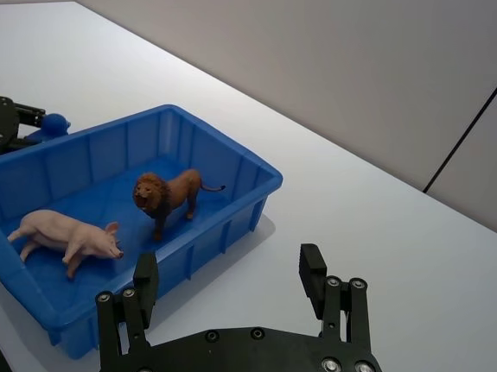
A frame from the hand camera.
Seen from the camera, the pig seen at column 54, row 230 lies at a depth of 28.9 centimetres.
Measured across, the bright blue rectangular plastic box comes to 17.9 centimetres.
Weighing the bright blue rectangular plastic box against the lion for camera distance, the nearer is the lion.
